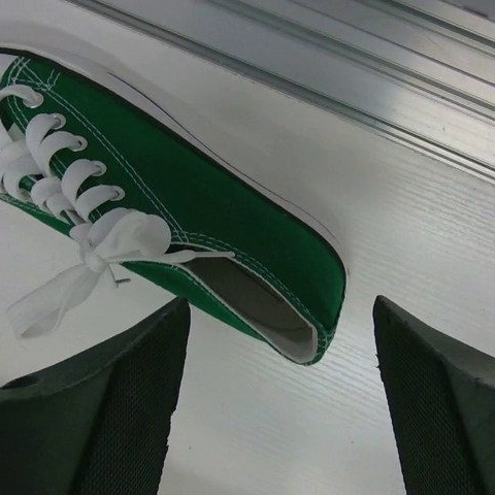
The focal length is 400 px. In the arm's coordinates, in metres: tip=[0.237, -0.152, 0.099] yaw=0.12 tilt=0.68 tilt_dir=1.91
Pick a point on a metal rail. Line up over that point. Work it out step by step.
Metal rail: pixel (453, 94)
Where the gripper would land: (292, 281)
Error right in the image ≈ 0.078 m
Error up in the image ≈ 0.089 m
Image right, in the arm's axes = (cos(yaw), sin(yaw)) = (cos(0.12), sin(0.12)) = (0.993, 0.120)
Image up, in the arm's axes = (-sin(yaw), cos(yaw)) = (-0.120, 0.993)
Move = error right × image right + error up × image up = 0.078 × (0.993, 0.120) + 0.089 × (-0.120, 0.993) = (0.067, 0.098) m
Goal = tip + move = (0.237, -0.152) + (0.067, 0.098) = (0.304, -0.054) m
Distance to move = √(0.067² + 0.098²) = 0.119 m
Already lined up (within 0.02 m)? 0.119 ≥ 0.02, so no
